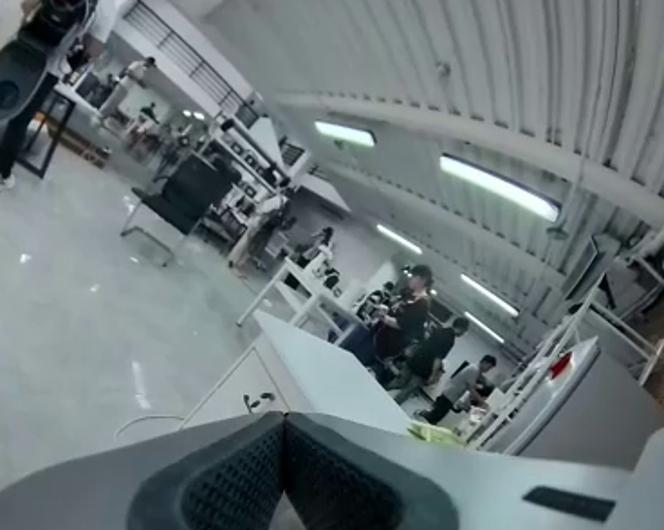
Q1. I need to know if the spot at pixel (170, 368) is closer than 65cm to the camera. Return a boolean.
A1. false

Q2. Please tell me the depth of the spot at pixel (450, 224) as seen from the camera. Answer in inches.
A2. around 170.3in

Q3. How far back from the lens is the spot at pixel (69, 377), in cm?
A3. around 71.1cm

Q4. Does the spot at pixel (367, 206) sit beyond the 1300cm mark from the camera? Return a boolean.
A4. false

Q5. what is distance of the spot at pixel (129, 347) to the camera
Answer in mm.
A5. around 1124mm

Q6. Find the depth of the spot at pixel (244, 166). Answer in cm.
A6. around 439.2cm

